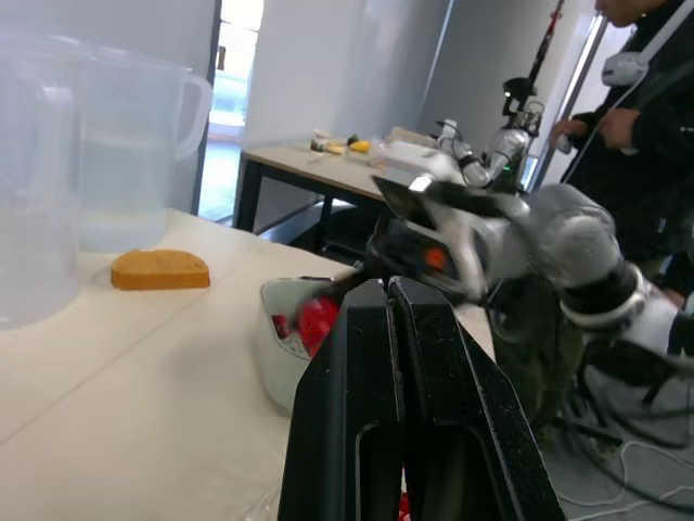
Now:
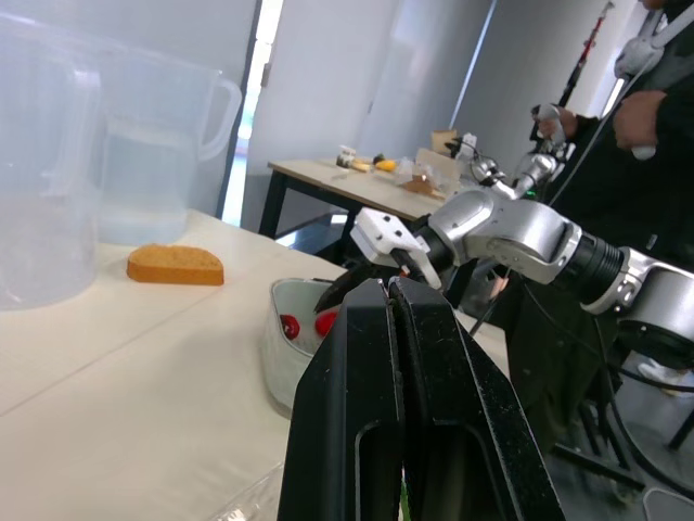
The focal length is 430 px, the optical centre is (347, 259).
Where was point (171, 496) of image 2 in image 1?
[183, 506]
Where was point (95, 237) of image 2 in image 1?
[77, 249]
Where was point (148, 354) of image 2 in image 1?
[142, 365]
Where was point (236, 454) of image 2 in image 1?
[241, 458]
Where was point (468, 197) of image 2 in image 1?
moved
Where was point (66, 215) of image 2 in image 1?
[46, 231]
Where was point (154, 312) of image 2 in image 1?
[144, 320]
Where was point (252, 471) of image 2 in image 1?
[258, 474]
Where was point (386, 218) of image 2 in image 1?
moved
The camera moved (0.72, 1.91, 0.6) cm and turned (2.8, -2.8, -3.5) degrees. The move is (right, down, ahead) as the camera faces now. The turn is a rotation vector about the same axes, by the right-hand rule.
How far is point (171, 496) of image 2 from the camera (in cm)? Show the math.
Same point in image 1: (183, 506)
Lens distortion: small
Without the rotation = (183, 506) rotated by (-2.8, 2.8, 3.5) degrees = (187, 520)
Parallax in y = 520 - 496 = 24 px
Pixels from centre = 520 - 259 = 261 px
Depth = (focal length * move down - pixels from centre * move ahead) / parallax = (430 * 1.91 - 261 * 0.6) / 24 = (821.3 - 156.6) / 24 = 664.7 / 24 = 27.7 cm
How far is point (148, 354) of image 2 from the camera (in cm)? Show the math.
Same point in image 1: (142, 365)
Lens distortion: small
Without the rotation = (142, 365) rotated by (-2.8, 2.8, 3.5) degrees = (158, 373)
Parallax in y = 373 - 354 = 19 px
Pixels from centre = 373 - 259 = 114 px
Depth = (focal length * move down - pixels from centre * move ahead) / parallax = (430 * 1.91 - 114 * 0.6) / 19 = (821.3 - 68.4) / 19 = 752.9 / 19 = 39.6 cm
